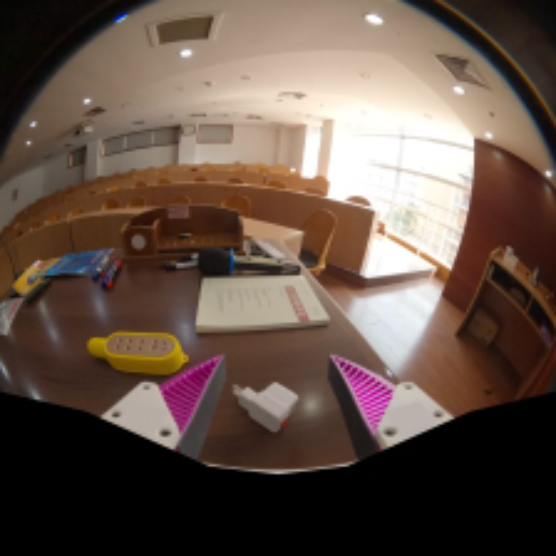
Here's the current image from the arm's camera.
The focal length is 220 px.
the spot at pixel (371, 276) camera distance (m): 2.546
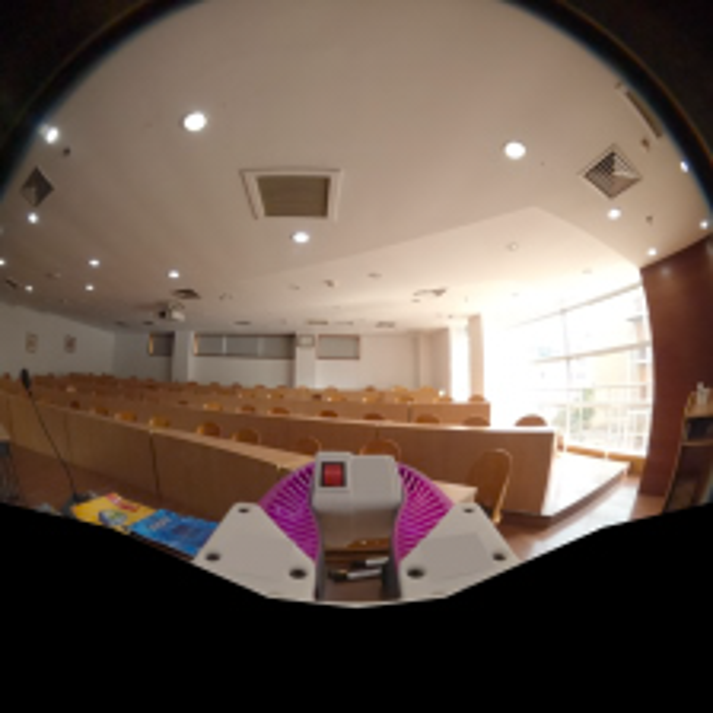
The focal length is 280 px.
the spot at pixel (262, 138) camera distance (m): 0.919
